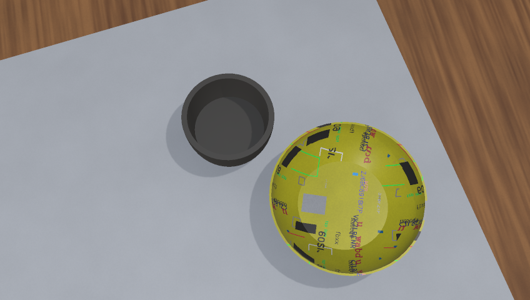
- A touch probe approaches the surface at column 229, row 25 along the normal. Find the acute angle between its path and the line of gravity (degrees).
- 0°
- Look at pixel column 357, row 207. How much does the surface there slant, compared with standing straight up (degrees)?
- 90°
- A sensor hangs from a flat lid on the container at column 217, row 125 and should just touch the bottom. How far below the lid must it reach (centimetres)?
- 2 cm
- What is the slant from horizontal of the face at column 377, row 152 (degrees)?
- 49°
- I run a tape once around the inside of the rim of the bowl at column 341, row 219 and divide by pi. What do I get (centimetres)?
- 9 cm
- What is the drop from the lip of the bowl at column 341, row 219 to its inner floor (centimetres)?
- 2 cm
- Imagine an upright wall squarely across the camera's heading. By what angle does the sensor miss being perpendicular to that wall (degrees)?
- 18°
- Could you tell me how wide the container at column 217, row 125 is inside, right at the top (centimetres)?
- 5 cm
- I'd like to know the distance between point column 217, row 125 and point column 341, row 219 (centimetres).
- 10 cm
